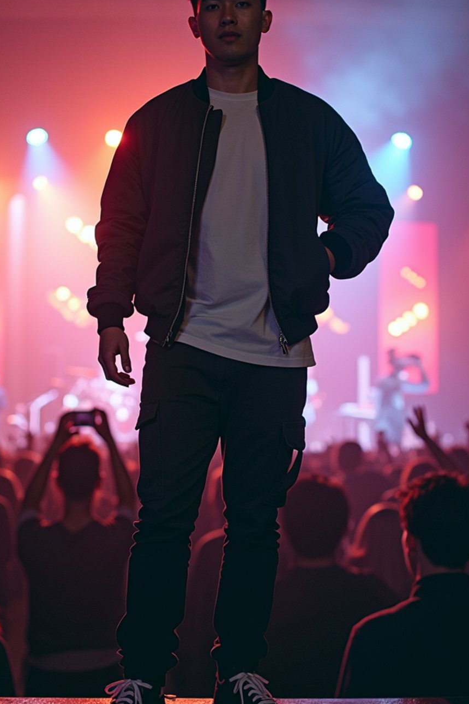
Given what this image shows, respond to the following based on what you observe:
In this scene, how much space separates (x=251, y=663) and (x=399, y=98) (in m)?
11.1

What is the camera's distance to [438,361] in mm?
13833

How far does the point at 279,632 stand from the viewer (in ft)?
7.69

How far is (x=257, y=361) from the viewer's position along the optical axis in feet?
5.42

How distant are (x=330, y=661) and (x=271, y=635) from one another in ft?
0.62

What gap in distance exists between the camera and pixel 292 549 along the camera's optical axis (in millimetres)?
2527

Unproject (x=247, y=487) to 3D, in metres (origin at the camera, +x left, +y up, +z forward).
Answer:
(-0.03, -0.28, 1.66)

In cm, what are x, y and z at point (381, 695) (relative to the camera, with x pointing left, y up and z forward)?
(-36, -84, 196)

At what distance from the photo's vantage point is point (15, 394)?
13.8 m

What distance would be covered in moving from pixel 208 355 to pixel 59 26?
9746mm

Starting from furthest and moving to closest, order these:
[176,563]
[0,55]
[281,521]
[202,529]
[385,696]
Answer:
[0,55] → [202,529] → [281,521] → [385,696] → [176,563]

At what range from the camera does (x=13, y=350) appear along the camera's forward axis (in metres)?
13.8

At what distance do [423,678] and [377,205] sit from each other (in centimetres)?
114

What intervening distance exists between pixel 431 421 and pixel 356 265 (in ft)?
42.0

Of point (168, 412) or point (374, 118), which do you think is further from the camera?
point (374, 118)

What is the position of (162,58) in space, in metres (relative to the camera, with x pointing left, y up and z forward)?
(0.98, 4.03, 10.75)

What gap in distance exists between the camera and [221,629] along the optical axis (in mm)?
1671

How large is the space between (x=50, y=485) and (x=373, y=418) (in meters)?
7.67

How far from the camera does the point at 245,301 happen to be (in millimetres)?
1696

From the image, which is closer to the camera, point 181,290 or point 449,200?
point 181,290

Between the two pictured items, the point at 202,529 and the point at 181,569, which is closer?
the point at 181,569

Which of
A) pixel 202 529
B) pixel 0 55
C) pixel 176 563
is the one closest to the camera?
pixel 176 563

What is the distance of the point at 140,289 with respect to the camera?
5.57 ft
